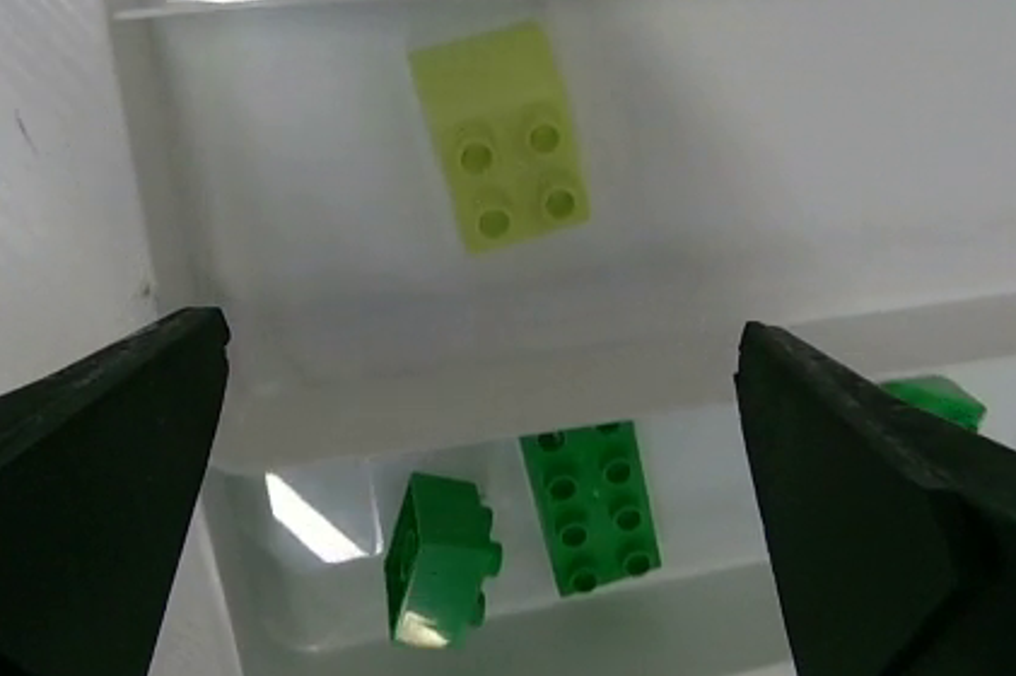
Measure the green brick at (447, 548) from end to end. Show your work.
Actual size ≈ 4.4 cm
Opposite edges: (418, 646), (467, 482)
Size in the image = sqrt((467 - 418)^2 + (646 - 482)^2) = 171 px
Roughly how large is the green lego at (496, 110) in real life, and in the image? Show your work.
Actual size ≈ 4.8 cm
Opposite edges: (475, 38), (533, 235)
Size in the image = sqrt((533 - 475)^2 + (235 - 38)^2) = 205 px
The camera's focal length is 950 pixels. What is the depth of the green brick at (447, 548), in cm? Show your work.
Depth = focal length * actual size / size in the image = 950 * 4.4 / 171 = 24.4 cm
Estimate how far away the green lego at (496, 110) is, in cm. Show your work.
Depth = focal length * actual size / size in the image = 950 * 4.8 / 205 = 22.2 cm
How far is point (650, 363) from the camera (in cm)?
26.0
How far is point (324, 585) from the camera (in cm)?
27.0
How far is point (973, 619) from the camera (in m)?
0.072
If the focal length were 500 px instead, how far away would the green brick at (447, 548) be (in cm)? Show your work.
Depth = focal length * actual size / size in the image = 500 * 4.4 / 171 = 12.9 cm
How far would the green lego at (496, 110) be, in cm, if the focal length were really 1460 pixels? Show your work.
Depth = focal length * actual size / size in the image = 1460 * 4.8 / 205 = 34.2 cm
